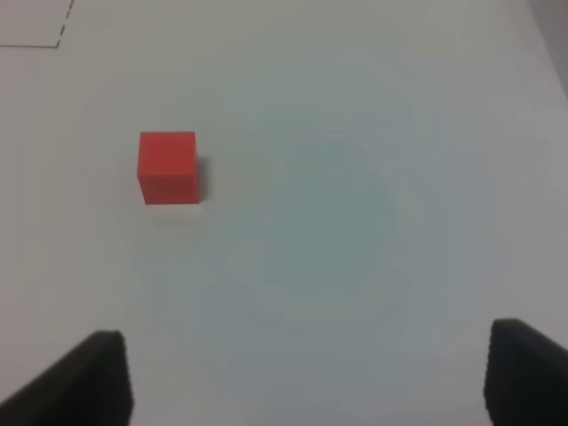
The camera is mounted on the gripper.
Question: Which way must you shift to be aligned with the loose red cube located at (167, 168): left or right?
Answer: Left.

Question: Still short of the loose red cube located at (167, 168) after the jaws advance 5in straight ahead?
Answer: Yep.

